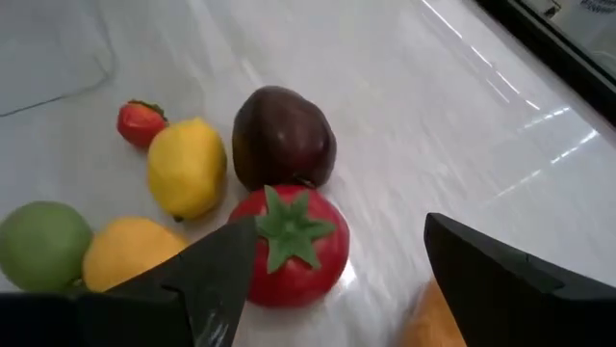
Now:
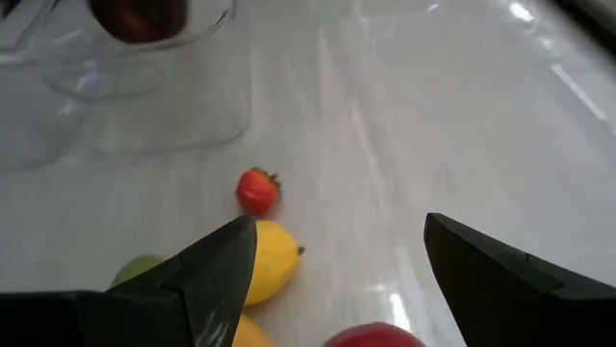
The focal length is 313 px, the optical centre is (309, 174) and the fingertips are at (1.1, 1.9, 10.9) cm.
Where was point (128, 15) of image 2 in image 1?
out of view
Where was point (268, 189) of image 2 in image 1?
[152, 119]
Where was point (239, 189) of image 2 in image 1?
[120, 122]
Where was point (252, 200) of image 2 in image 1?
[136, 130]
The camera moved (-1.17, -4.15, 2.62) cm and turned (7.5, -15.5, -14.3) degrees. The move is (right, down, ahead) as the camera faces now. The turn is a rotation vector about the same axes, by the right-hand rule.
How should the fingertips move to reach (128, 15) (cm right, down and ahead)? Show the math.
Same point in image 1: out of view, so can't triangulate
Estimated depth ~ 21.7 cm
Right of the camera ~ -12.7 cm
Down from the camera ~ -11.2 cm
From the fingertips = (right, down, depth) - fingertips = (-12.7, -11.2, 21.7) - (1.1, 1.9, 10.9) = (-13.8, -13.1, 10.8) cm
Is that point where the fingertips would close? no
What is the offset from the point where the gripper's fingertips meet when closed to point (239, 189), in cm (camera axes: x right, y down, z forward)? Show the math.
Same point in image 1: (120, 122)
Lens distortion: small
With the camera's turn undone = (120, 122) rotated by (-7.5, 15.5, 14.3) degrees = (234, 137)
Parallax in y = 137 - 189 = -52 px
Pixels from centre = 137 - 174 = -37 px
Depth = (focal length * move down - pixels from centre * move ahead) / parallax = (313 * (-4.15) - (-37) * 2.62) / (-52) = (-1298.95 - (-96.94)) / (-52) = -1202.01 / (-52) = 23.1 cm
Right of the camera = (x - centre x) * depth / focal length = (239 - 309) * 23.1 / 313 = -5.2 cm
Down from the camera = (y - centre y) * depth / focal length = (189 - 174) * 23.1 / 313 = 1.1 cm
From the fingertips = (right, down, depth) - fingertips = (-5.2, 1.1, 23.1) - (1.1, 1.9, 10.9) = (-6.3, -0.8, 12.2) cm
Is that point where the fingertips would close? no
